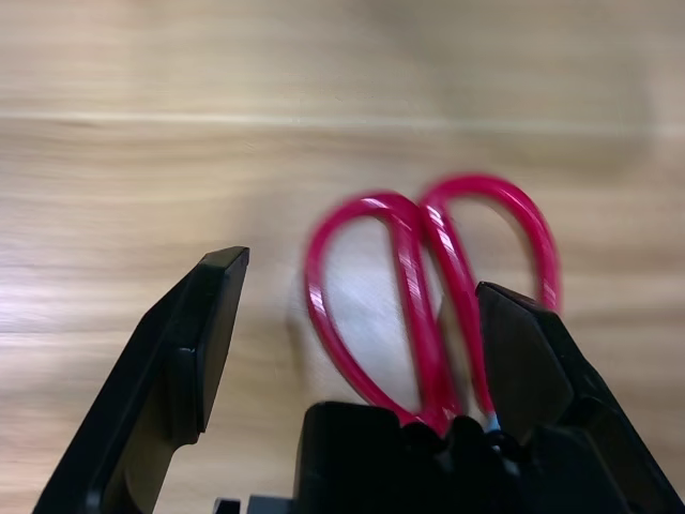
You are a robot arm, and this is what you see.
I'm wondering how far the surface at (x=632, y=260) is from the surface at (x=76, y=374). 19.3 cm
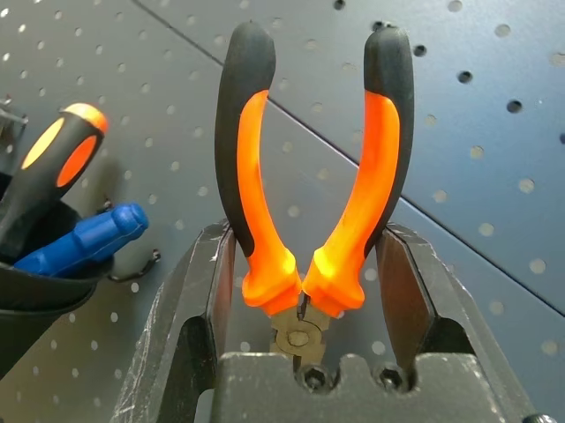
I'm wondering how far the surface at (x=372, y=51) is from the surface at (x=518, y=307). 12.4 cm
